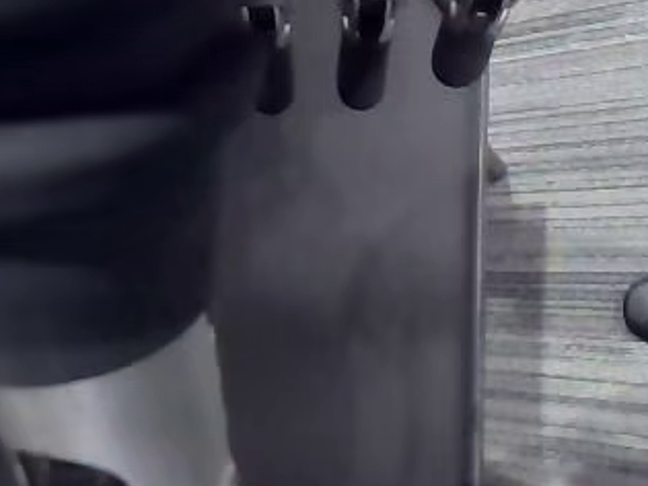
Which is the more faraway one, pixel (153, 419) or pixel (482, 36)? Format: JSON
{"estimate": "pixel (482, 36)"}
Which is the more faraway one, pixel (476, 13) or pixel (153, 406)? Format: JSON
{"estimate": "pixel (476, 13)"}
Which is the more faraway one, pixel (632, 478) or pixel (206, 44)? Format: JSON
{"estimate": "pixel (632, 478)"}
Does pixel (85, 468) fall at a range of less than 3 cm from the camera? Format: JSON
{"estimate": false}
